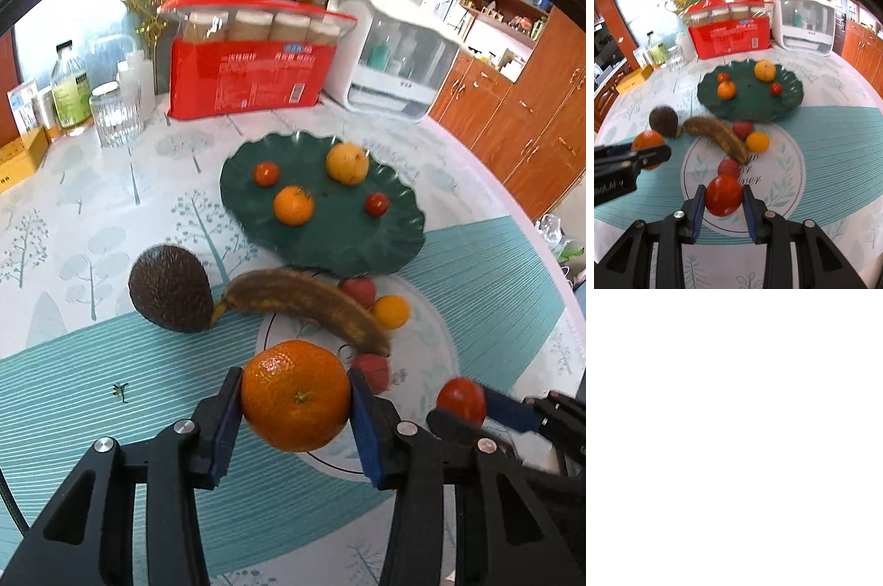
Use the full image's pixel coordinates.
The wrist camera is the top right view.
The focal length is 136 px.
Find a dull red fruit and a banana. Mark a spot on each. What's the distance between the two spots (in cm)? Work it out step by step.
Dull red fruit: at (729, 168), depth: about 18.2 cm
Banana: at (719, 136), depth: about 20.9 cm
Difference in the image plane: about 4.7 cm
Depth difference = 20.9 - 18.2 = 2.7 cm
Straight-line distance = sqrt(difference in the image plane^2 + depth difference^2) = sqrt(4.7^2 + 2.7^2) = 5.4 cm
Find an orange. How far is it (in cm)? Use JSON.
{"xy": [646, 139], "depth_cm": 12.8}
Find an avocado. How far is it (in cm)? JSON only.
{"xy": [663, 121], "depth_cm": 23.1}
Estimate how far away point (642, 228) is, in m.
0.06
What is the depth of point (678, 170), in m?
0.23
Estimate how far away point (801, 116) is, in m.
0.23
